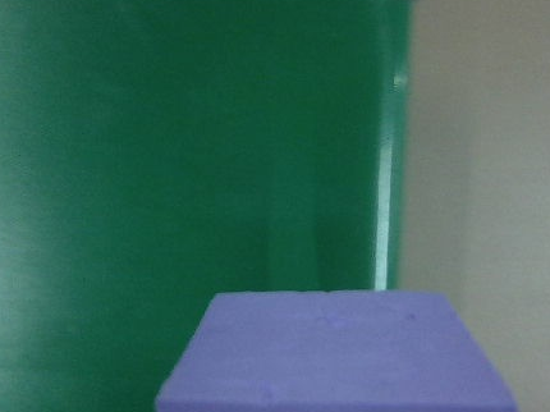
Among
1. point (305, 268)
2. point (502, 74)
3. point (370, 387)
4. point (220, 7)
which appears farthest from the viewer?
point (502, 74)

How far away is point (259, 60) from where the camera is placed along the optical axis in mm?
192

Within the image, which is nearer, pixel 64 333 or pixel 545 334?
pixel 64 333

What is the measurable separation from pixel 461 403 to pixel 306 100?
116 mm

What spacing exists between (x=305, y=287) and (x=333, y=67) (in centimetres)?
7.7

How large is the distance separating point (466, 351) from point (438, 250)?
0.528 feet

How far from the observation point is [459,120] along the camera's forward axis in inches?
10.55

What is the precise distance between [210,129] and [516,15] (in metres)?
0.155

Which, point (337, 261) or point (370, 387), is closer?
point (370, 387)

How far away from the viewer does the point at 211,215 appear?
20.4 cm

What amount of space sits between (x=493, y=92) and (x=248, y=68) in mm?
130

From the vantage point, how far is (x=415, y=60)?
262 mm

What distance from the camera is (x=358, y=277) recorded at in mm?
210

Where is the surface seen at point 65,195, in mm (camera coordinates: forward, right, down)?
(201, -71, -4)

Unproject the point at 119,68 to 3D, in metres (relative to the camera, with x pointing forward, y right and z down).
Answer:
(0.190, -0.050, -0.045)

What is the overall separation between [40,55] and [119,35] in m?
0.026

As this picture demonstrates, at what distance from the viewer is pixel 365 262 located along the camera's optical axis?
209 millimetres

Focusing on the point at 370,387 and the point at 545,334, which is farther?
the point at 545,334

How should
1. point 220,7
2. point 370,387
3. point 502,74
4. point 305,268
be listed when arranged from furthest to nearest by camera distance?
1. point 502,74
2. point 305,268
3. point 220,7
4. point 370,387

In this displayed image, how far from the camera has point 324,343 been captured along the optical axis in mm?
128

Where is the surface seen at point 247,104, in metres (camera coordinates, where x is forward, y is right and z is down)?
(0.195, -0.009, -0.034)

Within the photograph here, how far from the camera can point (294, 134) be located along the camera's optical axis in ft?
0.651

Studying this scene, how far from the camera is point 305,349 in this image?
126 millimetres
